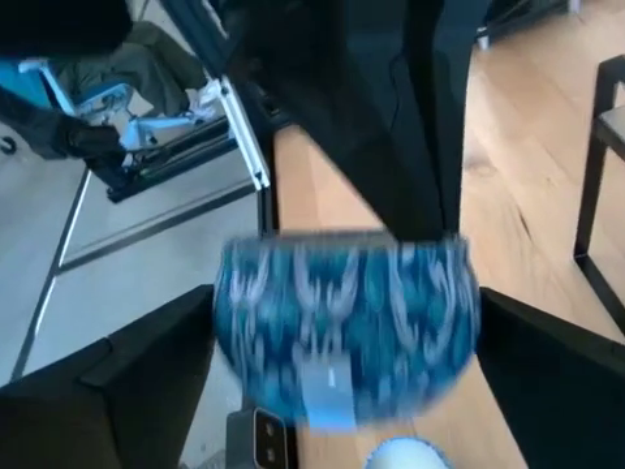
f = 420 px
In terms of distance to the camera, which is greater: the point at [67, 98] or the point at [128, 111]?
The point at [128, 111], by depth.
Range to the point at [47, 271]?
Roughly 220.1 cm from the viewpoint.
Of the point at [469, 450] and the point at [328, 259], which sits deeper in the scene?
The point at [469, 450] is further.
What is the distance between the camera and the point at [413, 39]?
11.0 cm.
